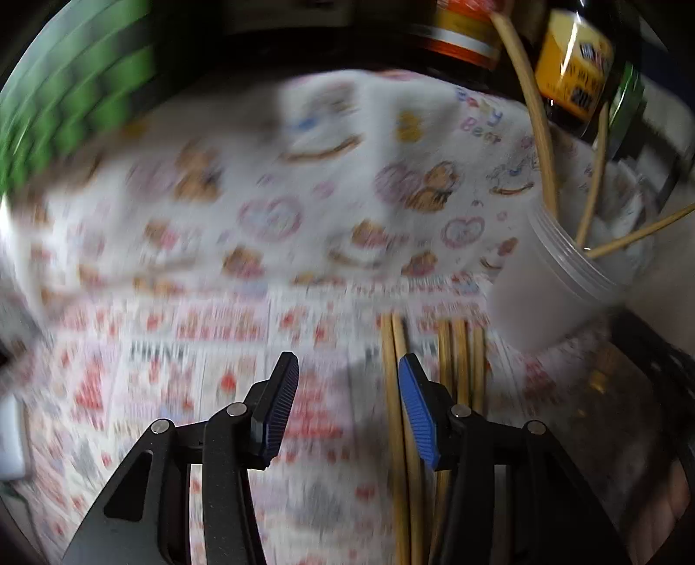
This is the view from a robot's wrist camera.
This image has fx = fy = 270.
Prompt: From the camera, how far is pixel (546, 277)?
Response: 131 millimetres.

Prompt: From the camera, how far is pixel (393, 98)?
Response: 97 millimetres.

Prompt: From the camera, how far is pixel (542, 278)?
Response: 135 millimetres.

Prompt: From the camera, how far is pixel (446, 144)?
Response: 122 millimetres.

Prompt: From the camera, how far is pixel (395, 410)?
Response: 138 millimetres.

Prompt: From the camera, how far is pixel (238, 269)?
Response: 176 millimetres.

